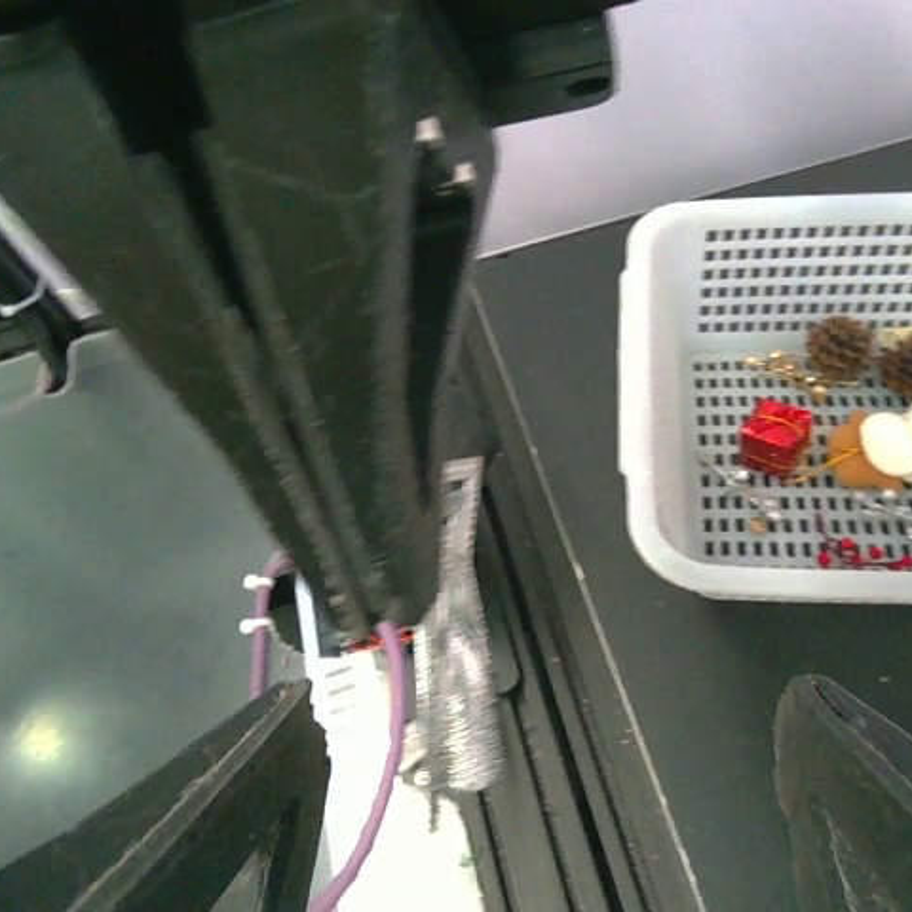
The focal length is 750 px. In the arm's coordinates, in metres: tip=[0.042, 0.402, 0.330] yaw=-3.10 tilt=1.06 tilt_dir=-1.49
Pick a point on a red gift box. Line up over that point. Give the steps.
Red gift box: pixel (776, 436)
Spot straight below the gripper: (599, 900)
Offset right in the picture ≈ 0.120 m
Offset up in the picture ≈ 0.245 m
Picture right, in the arm's axes = (cos(yaw), sin(yaw)) = (cos(-3.10), sin(-3.10)) = (-0.999, -0.042)
Picture up, in the arm's axes = (-sin(yaw), cos(yaw)) = (0.042, -0.999)
Move = offset right * picture right + offset up * picture up = 0.120 * (-0.999, -0.042) + 0.245 * (0.042, -0.999) = (-0.110, -0.250) m
Target = tip + move = (0.042, 0.402) + (-0.110, -0.250) = (-0.068, 0.152) m
Length of the move = sqrt((-0.110)^2 + (-0.250)^2) = 0.273 m
Lined up to begin with (within 0.02 m)? 0.273 >= 0.02, so no
